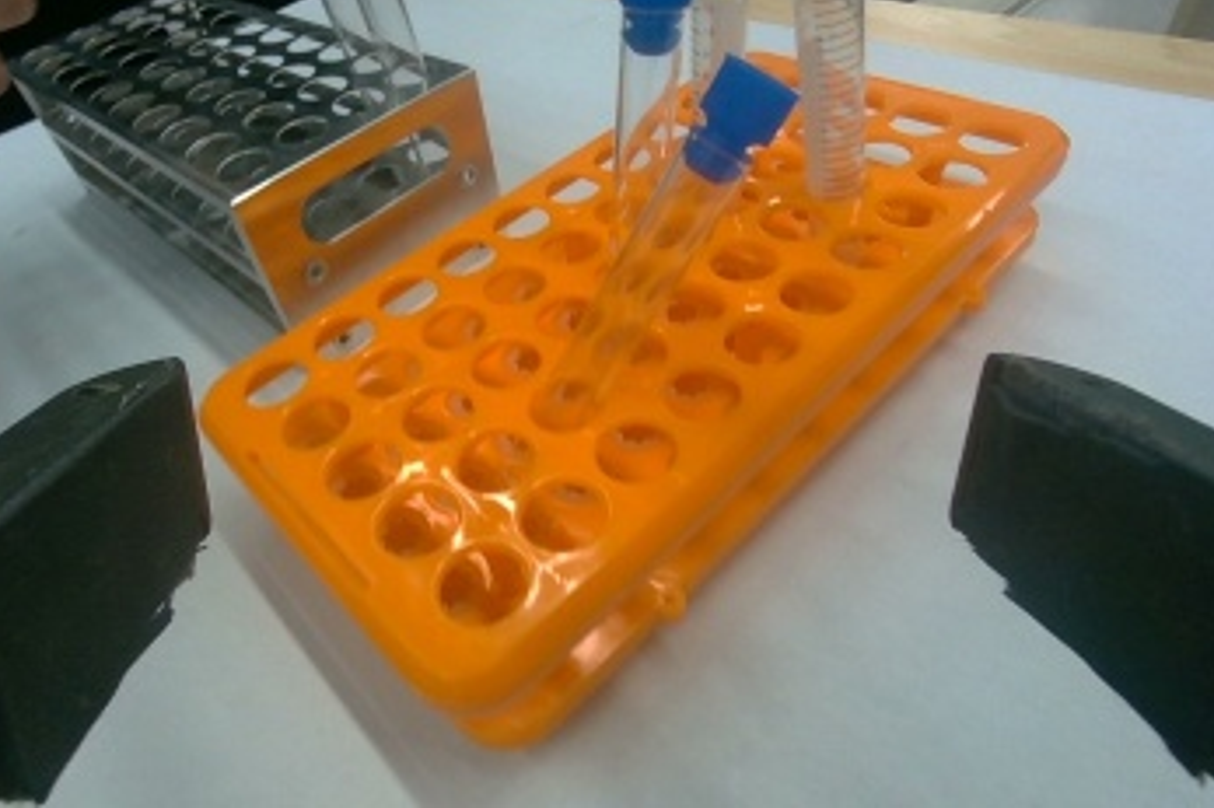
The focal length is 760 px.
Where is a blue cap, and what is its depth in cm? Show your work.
Pixel: (750, 99)
Edges: (701, 105), (764, 143)
Apparent size = √((764 - 701)² + (143 - 105)²) = 74 px
Physical size ≈ 1.4 cm
Depth = focal length × physical size / apparent size = 760 × 1.4 / 74 = 14.4 cm
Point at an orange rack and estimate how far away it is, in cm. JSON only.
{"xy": [512, 540], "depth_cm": 15.7}
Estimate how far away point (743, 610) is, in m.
0.189
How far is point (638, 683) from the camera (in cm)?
18.1
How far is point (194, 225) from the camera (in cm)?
28.5
